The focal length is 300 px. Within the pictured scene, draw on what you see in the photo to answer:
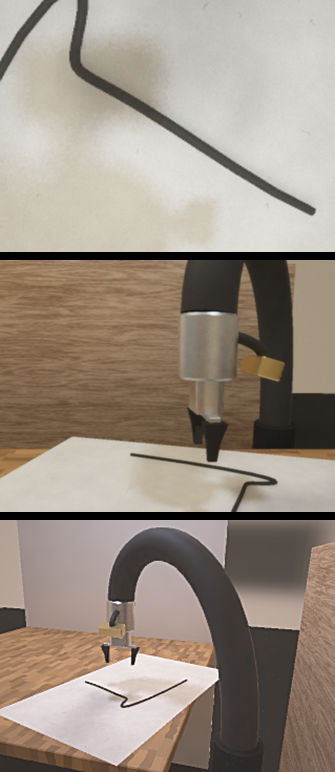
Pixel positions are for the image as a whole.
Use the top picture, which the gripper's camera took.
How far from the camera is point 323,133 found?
16.8 cm

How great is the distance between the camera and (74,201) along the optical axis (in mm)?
164

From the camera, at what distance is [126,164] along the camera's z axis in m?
0.163

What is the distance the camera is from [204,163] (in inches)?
6.53

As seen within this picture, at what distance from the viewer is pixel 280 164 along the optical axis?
0.169 metres

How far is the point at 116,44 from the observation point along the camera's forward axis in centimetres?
15.4

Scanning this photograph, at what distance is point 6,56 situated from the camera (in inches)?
5.69

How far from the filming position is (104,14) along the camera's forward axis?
0.151m

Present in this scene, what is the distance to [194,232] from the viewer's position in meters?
0.172
